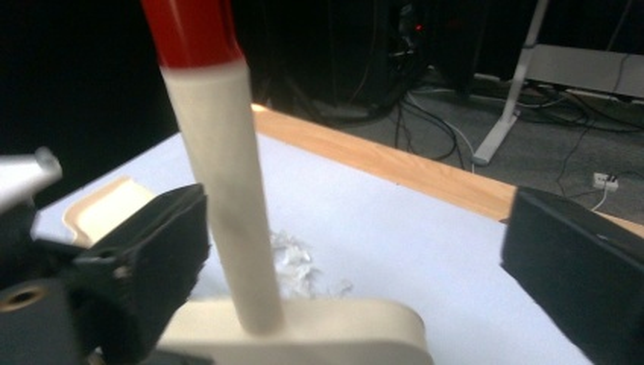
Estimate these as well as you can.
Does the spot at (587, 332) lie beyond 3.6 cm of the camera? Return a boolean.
True
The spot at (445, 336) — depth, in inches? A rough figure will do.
11 in.
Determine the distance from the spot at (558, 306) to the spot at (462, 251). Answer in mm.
301 mm.
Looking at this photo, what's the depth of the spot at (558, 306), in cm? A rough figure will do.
7 cm.
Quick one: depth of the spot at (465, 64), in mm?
1552 mm.
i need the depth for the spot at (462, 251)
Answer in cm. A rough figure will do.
35 cm.
